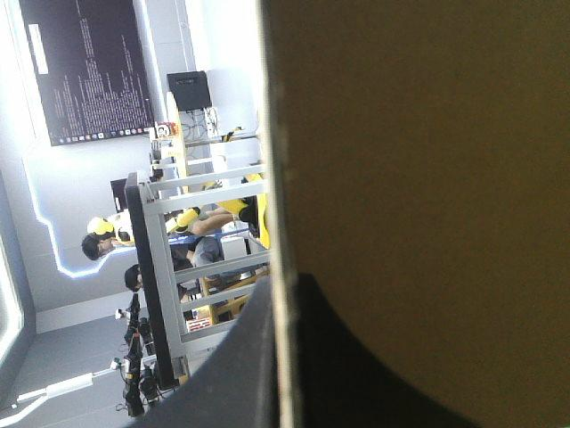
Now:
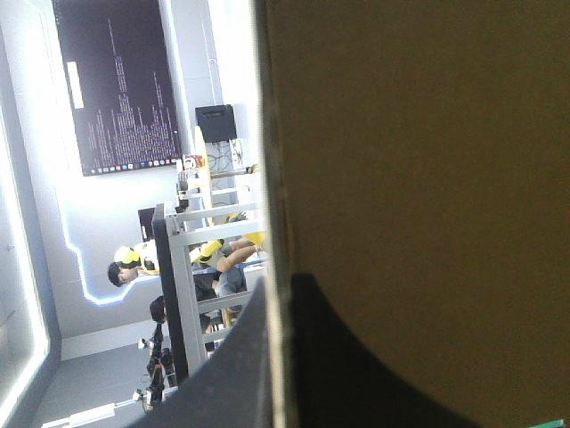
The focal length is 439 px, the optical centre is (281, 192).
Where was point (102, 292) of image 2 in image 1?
[76, 264]
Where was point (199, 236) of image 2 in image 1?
[175, 204]
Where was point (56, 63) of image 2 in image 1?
[17, 26]
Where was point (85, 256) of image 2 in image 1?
[56, 228]
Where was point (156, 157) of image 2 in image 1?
[127, 126]
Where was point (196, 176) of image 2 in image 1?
[170, 144]
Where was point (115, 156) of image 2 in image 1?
[84, 125]
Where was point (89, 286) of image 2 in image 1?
[62, 259]
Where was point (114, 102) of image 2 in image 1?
[81, 68]
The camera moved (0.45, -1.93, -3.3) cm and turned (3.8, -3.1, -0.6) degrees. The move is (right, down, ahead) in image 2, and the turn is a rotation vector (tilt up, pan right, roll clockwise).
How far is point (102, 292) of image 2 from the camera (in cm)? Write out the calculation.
In image 1: (76, 264)
Lens distortion: small
With the camera's turn undone = (76, 264) rotated by (-3.8, 3.1, 0.6) degrees = (101, 290)
Parallax in y = 290 - 292 = -2 px, too small to triangulate
Depth by eye ≈ 562.7 cm
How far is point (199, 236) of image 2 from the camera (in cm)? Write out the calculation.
In image 1: (175, 204)
Lens distortion: small
With the camera's turn undone = (175, 204) rotated by (-3.8, 3.1, 0.6) degrees = (199, 232)
Parallax in y = 232 - 236 = -4 px, too small to triangulate
Depth by eye ≈ 177.8 cm
